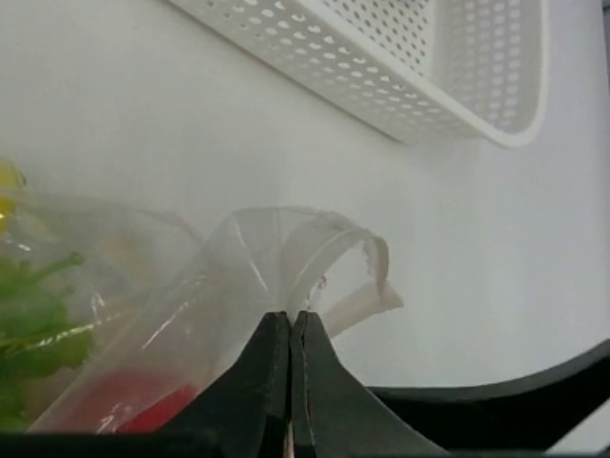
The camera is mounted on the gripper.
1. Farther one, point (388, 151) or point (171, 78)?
Comparing point (388, 151) with point (171, 78), the object at greater depth is point (388, 151).
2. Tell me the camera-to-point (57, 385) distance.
Measured from the camera, point (57, 385) is 24.9 cm away.
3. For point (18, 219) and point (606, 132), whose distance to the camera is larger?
Given point (18, 219) and point (606, 132), the farther one from the lens is point (606, 132).
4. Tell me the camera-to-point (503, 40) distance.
Relative to the camera, point (503, 40) sits at a depth of 49.1 cm.
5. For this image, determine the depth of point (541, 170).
The z-distance from the camera to point (541, 170) is 62.6 cm.
